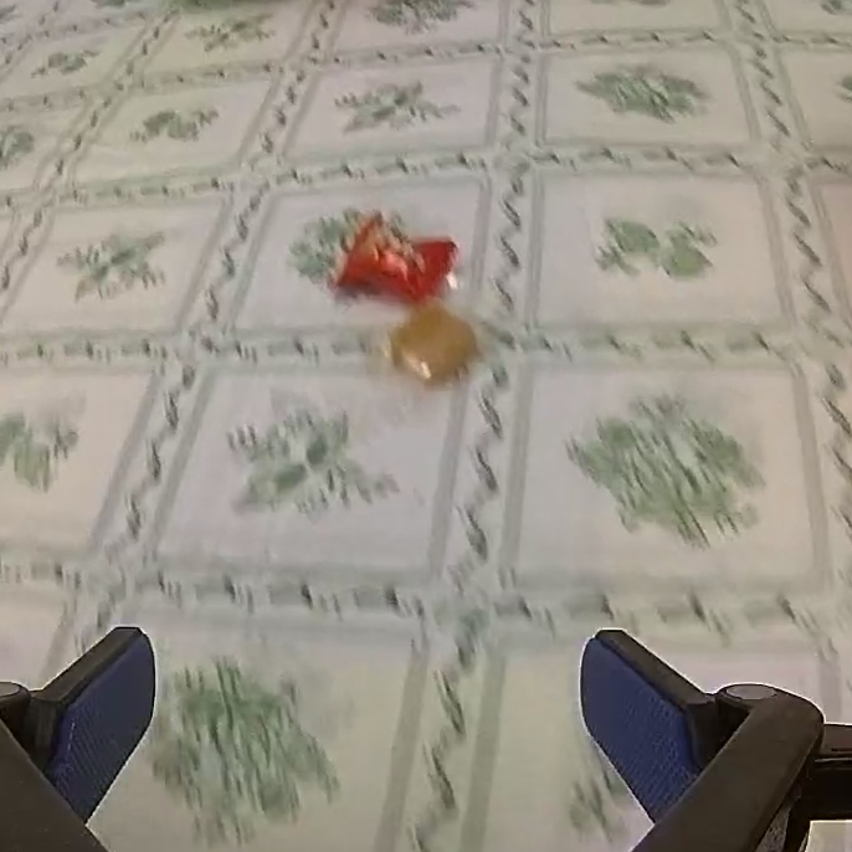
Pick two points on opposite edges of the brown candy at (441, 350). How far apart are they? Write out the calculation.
Actual size ≈ 2.3 cm
Edge pixels: (404, 323), (464, 368)
Size in the image = √((464 − 404)² + (368 − 323)²) = 75 px
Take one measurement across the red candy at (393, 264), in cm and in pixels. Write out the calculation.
Actual size ≈ 3.6 cm
Edge pixels: (347, 248), (445, 283)
Size in the image = √((445 − 347)² + (283 − 248)²) = 104 px
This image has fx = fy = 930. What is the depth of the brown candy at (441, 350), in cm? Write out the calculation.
Distance from the camera = focal length × actual size ÷ size in the image = 930 × 2.3 ÷ 75 = 28.5 cm
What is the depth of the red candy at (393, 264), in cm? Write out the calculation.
Distance from the camera = focal length × actual size ÷ size in the image = 930 × 3.6 ÷ 104 = 32.2 cm
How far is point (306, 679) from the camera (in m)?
0.227
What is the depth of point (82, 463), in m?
0.288
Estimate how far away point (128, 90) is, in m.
0.434
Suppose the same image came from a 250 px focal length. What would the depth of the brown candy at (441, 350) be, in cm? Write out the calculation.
Distance from the camera = focal length × actual size ÷ size in the image = 250 × 2.3 ÷ 75 = 7.7 cm
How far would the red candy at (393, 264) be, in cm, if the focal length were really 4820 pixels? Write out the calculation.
Distance from the camera = focal length × actual size ÷ size in the image = 4820 × 3.6 ÷ 104 = 166.8 cm
